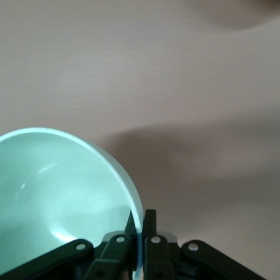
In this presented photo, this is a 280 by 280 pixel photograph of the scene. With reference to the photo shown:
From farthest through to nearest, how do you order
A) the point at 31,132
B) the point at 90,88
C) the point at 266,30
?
1. the point at 90,88
2. the point at 266,30
3. the point at 31,132

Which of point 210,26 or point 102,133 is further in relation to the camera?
point 102,133

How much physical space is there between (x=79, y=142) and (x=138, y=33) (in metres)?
0.156

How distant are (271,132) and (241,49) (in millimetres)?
92

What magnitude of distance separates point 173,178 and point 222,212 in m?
0.070

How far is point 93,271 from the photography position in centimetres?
9.0

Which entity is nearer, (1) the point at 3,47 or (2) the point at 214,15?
(2) the point at 214,15

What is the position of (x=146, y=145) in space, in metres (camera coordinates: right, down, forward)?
(0.007, 0.006, 0.259)

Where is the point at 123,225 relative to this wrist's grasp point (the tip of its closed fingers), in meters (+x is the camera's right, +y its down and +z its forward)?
(-0.017, 0.010, 0.024)

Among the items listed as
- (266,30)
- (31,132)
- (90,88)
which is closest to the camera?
(31,132)

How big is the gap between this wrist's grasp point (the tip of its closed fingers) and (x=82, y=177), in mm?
63

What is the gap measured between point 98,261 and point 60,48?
0.234 m

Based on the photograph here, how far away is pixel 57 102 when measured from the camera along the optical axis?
271 mm

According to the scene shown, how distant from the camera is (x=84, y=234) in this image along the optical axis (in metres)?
0.195

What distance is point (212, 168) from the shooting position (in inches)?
9.77

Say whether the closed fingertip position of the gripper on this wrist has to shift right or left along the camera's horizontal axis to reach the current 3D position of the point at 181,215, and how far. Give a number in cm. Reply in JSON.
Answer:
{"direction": "right", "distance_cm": 4.6}

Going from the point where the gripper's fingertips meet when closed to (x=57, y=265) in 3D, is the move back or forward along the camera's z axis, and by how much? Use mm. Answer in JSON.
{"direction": "back", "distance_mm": 64}

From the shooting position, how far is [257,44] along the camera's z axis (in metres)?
0.218

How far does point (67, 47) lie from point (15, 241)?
197 mm

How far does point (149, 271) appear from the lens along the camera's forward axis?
0.088m

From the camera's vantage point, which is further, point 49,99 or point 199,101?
point 49,99

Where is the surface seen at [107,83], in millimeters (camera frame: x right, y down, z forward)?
(-36, -63, 255)

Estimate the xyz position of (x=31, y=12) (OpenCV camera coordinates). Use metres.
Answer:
(-0.119, -0.140, 0.258)

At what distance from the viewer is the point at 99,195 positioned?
191 mm

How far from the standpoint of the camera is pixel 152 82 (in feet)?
0.805

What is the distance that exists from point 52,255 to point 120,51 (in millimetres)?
205

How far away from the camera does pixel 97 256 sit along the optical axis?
11.1 centimetres
